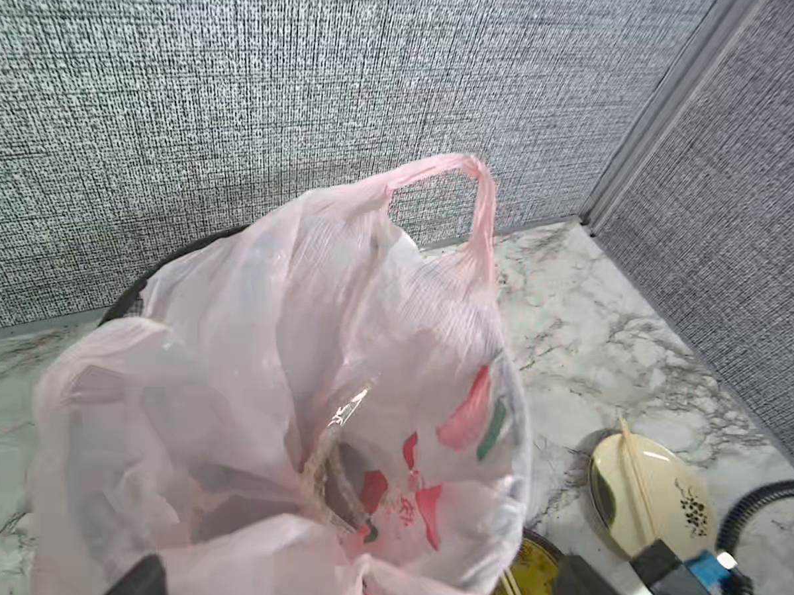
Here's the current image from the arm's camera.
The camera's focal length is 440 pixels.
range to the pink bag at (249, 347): 29.6 centimetres
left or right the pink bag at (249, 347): Left
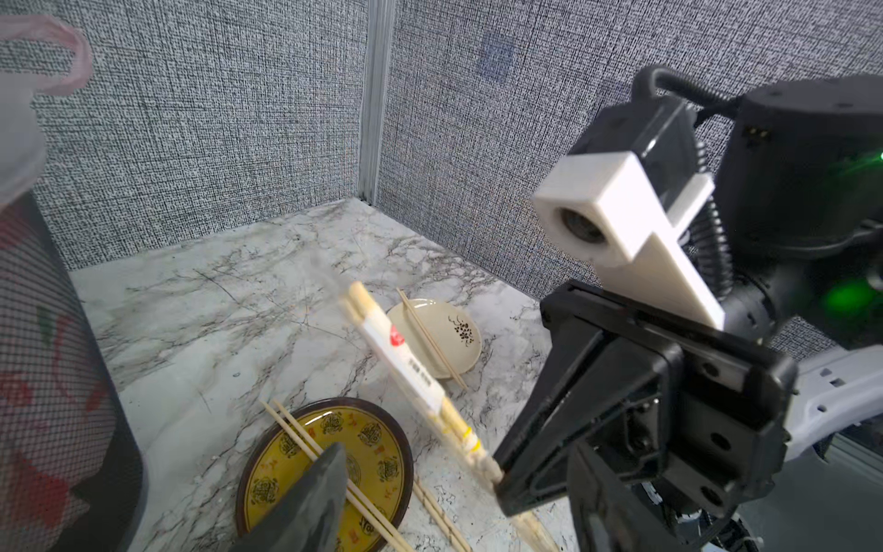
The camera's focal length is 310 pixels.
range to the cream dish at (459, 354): 45.2 centimetres
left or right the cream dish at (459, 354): Right
